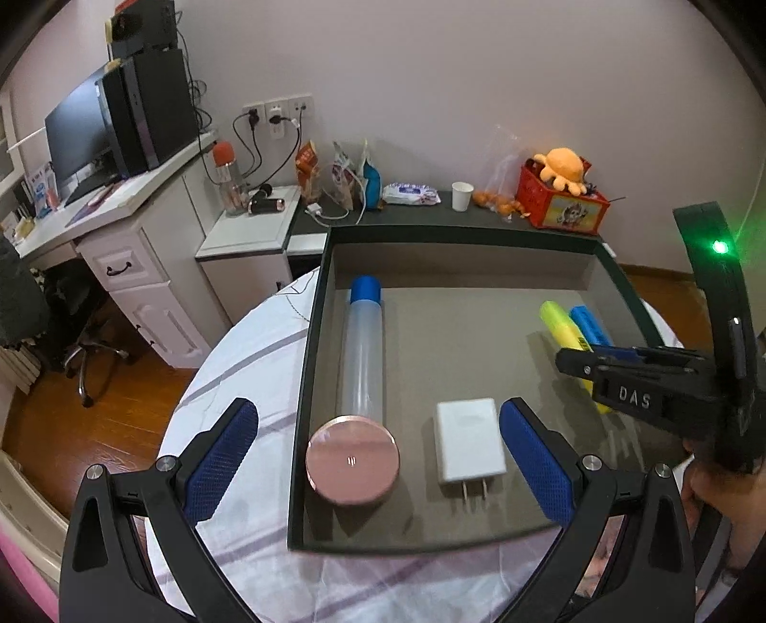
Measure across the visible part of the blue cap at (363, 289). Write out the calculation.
True span ≈ 2.4 cm
Endpoints: (351, 289), (380, 290)
Span in the image = √((380 − 351)² + (290 − 289)²) = 29 px
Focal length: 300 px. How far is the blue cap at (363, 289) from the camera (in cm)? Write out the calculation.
Distance from the camera = focal length × true span ÷ span in the image = 300 × 2.4 ÷ 29 = 24.8 cm
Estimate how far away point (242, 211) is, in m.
0.891
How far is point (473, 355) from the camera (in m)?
0.219
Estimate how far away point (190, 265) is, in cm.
75.7
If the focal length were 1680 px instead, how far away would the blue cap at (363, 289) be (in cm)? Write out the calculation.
Distance from the camera = focal length × true span ÷ span in the image = 1680 × 2.4 ÷ 29 = 139.0 cm
